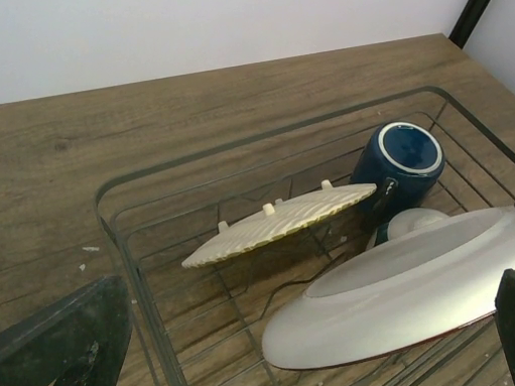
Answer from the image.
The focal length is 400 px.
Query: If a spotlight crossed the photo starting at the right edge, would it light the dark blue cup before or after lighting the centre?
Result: before
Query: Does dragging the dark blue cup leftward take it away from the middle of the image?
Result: no
